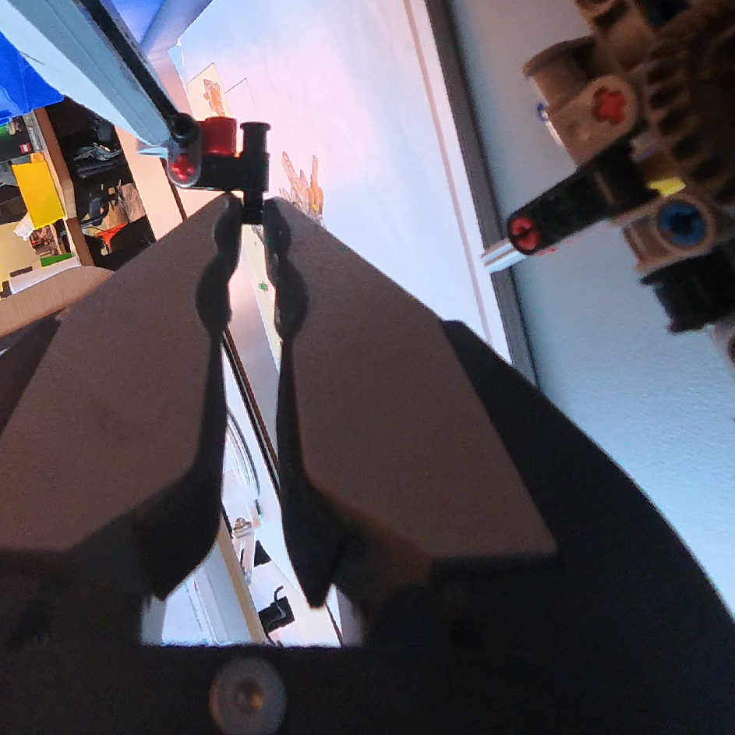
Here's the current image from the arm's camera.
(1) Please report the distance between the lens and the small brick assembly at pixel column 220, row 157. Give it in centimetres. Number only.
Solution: 13.2
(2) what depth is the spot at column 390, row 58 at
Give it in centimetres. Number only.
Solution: 14.5
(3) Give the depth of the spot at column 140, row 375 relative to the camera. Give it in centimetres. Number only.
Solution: 8.3
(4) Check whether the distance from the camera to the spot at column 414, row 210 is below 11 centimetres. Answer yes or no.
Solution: no
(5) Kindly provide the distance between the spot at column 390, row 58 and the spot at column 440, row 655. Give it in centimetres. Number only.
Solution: 13.1
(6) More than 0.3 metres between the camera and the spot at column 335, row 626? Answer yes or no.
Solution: yes
